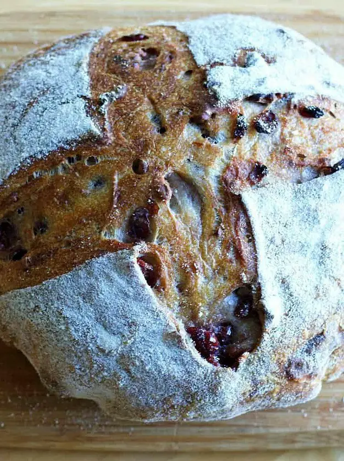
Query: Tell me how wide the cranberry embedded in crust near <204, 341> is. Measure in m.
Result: approximately 0.011 meters
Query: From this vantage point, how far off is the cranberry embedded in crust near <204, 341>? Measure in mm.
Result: approximately 374 millimeters
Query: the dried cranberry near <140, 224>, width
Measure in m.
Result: approximately 0.009 meters
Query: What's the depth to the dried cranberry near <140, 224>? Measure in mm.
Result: approximately 371 millimeters
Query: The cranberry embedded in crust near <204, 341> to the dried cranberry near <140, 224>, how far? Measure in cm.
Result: approximately 6.1 centimeters
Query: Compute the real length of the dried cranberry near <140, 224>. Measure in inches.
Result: approximately 0.6 inches
